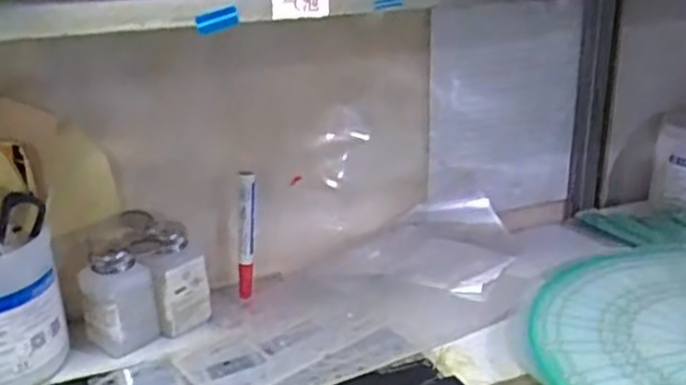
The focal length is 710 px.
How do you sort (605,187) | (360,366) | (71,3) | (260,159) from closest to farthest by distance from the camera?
(71,3)
(360,366)
(260,159)
(605,187)

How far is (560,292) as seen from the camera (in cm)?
72.1

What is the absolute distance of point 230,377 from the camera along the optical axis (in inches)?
25.92

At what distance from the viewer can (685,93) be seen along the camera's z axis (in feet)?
2.89

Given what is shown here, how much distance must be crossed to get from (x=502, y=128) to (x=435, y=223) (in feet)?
0.47

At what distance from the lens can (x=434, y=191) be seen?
2.926 feet

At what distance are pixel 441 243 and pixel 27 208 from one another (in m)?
0.45

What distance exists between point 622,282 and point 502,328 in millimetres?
141

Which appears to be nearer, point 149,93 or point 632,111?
point 149,93

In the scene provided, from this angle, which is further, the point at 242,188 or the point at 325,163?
the point at 325,163

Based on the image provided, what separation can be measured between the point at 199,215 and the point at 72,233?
0.18 m

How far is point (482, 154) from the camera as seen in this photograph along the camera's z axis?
0.87m

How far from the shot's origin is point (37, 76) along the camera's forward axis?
0.67 meters

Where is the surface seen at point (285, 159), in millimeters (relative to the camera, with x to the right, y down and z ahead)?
(-68, -39, 839)

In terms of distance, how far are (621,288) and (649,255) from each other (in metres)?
0.08

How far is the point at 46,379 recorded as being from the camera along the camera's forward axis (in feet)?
2.13

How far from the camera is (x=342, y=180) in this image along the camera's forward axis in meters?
0.85

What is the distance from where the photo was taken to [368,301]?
0.76m

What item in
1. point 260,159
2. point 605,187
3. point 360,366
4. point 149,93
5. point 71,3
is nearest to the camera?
point 71,3

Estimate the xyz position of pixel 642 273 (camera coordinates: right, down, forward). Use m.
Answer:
(0.312, 0.084, 0.741)

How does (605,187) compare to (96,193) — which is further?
(605,187)

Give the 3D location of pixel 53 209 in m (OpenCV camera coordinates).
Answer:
(-0.284, 0.017, 0.698)

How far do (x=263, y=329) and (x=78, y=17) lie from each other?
0.40 m
